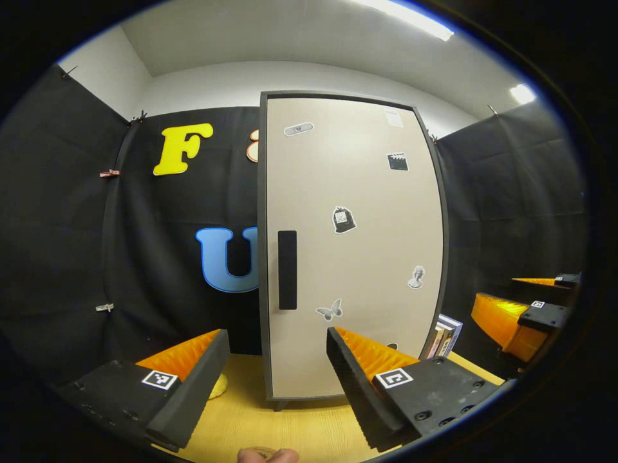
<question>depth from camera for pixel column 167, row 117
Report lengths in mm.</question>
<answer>approximately 747mm</answer>
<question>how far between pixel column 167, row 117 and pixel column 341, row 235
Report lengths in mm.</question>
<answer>approximately 1131mm</answer>
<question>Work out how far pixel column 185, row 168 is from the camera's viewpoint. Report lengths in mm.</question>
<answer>approximately 750mm</answer>
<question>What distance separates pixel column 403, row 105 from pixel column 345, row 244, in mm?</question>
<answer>approximately 425mm</answer>
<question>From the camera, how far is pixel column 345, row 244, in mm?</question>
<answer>approximately 361mm</answer>
